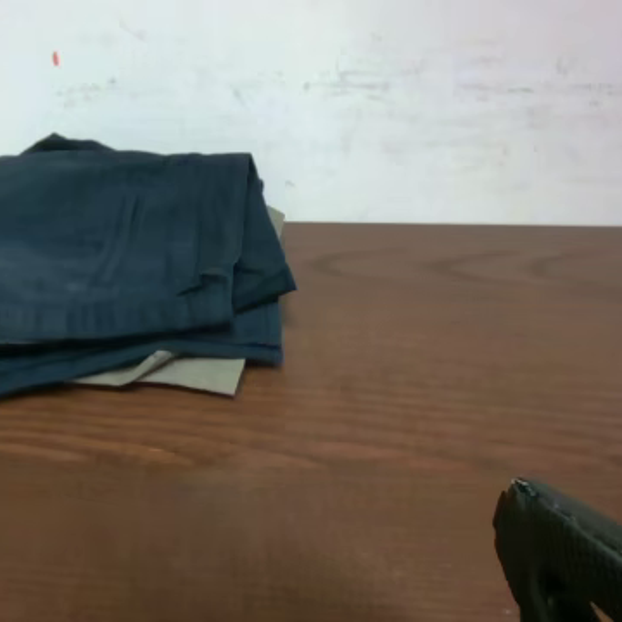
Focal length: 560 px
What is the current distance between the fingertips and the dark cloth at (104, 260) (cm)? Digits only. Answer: 34.0
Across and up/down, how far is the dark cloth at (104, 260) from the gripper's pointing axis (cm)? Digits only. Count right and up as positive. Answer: -9.5, -7.7
